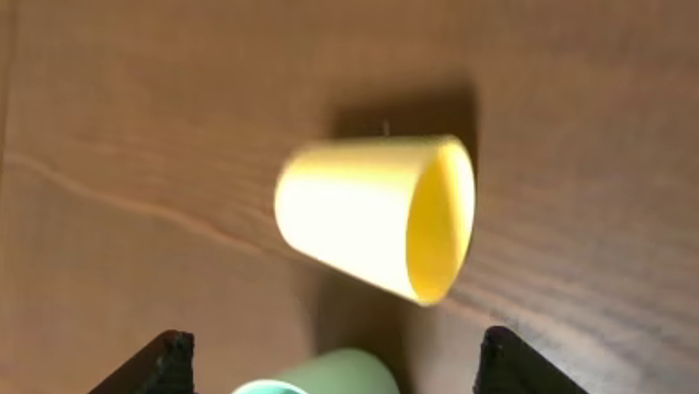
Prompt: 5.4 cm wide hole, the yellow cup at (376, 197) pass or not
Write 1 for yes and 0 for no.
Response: 0

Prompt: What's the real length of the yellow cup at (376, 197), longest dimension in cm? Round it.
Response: 10

